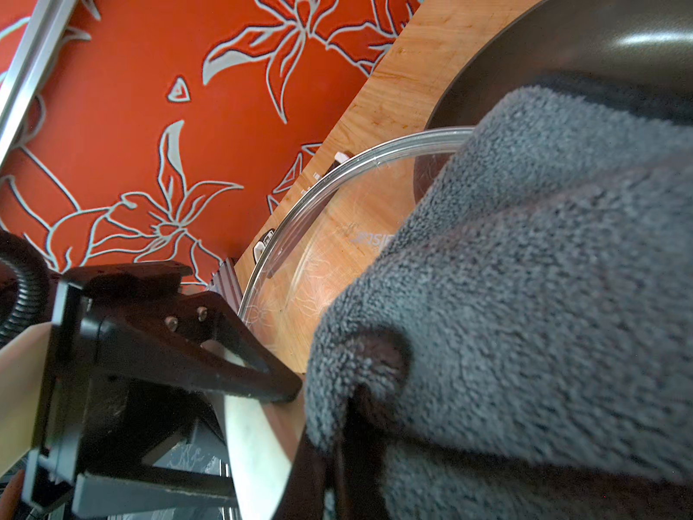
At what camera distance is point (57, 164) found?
18.14 inches

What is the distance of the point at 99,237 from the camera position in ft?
1.82

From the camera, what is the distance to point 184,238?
642 mm

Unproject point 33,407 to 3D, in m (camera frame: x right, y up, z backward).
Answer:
(-0.123, -0.054, -0.108)

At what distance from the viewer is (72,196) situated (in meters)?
0.49

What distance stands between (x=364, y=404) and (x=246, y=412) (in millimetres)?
73

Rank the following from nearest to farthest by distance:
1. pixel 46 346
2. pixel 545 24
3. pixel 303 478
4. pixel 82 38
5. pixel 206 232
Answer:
1. pixel 303 478
2. pixel 46 346
3. pixel 545 24
4. pixel 82 38
5. pixel 206 232

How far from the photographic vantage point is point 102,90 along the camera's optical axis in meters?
0.44

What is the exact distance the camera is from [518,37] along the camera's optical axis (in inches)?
12.39

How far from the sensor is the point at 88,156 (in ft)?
1.56

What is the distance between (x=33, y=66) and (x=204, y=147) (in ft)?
0.81

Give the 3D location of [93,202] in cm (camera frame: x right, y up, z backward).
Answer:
(-47.7, 10.0, -51.6)

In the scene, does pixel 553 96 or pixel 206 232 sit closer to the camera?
pixel 553 96

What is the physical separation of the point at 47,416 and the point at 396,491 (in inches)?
5.49

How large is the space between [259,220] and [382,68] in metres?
0.41

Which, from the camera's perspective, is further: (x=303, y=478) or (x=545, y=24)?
(x=545, y=24)

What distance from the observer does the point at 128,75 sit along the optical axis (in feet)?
1.47
